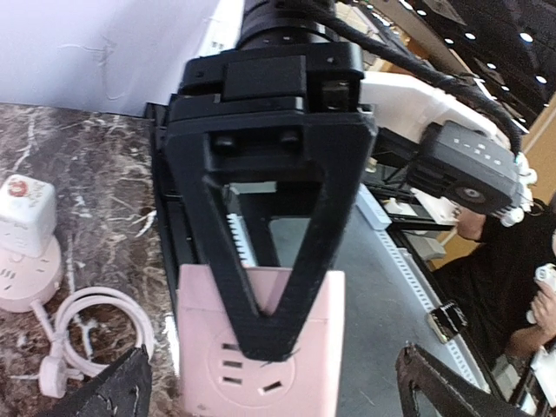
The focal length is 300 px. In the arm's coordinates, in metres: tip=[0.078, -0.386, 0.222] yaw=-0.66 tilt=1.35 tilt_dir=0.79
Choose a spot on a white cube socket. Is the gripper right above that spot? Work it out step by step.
White cube socket: at (28, 199)
Where the gripper would land: (278, 367)
Error right in the picture ~ -0.197 m
Error up in the picture ~ 0.137 m
Picture right, in the arm's axes = (cos(yaw), sin(yaw)) = (cos(-0.66), sin(-0.66)) = (0.790, -0.613)
Picture up, in the arm's axes = (-sin(yaw), cos(yaw)) = (0.613, 0.790)
Move = error right * picture right + error up * picture up = -0.197 * (0.790, -0.613) + 0.137 * (0.613, 0.790) = (-0.072, 0.229) m
New position = tip + move = (0.078, -0.386) + (-0.072, 0.229) = (0.006, -0.157) m
Distance to move = sqrt((-0.072)**2 + 0.229**2) = 0.240 m
Lined up (within 0.02 m)? 0.240 >= 0.02, so no
